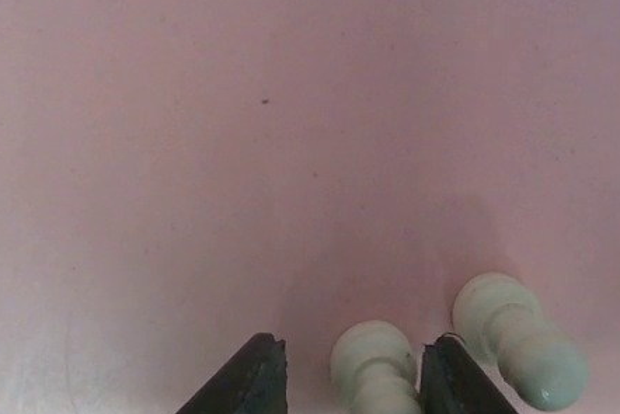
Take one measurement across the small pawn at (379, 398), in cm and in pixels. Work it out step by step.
True size ≈ 1.1 cm
Opposite edges: (348, 409), (415, 387)
Size in pixels = √((415 - 348)² + (409 - 387)²) = 71 px
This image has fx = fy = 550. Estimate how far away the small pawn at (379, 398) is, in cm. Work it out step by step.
Distance from the camera = focal length · true size / size in pixels = 550 · 1.1 / 71 = 8.5 cm
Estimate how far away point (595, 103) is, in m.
0.102
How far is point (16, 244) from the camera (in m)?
0.092
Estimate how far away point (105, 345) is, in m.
0.096
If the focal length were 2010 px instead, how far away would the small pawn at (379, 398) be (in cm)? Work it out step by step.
Distance from the camera = focal length · true size / size in pixels = 2010 · 1.1 / 71 = 31.1 cm
